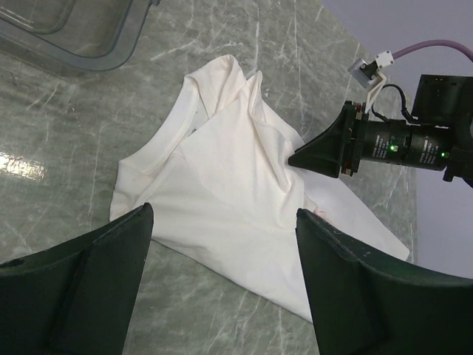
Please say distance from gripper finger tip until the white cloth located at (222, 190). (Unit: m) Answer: Measured at the fingertips, my distance to the white cloth is 0.239 m.
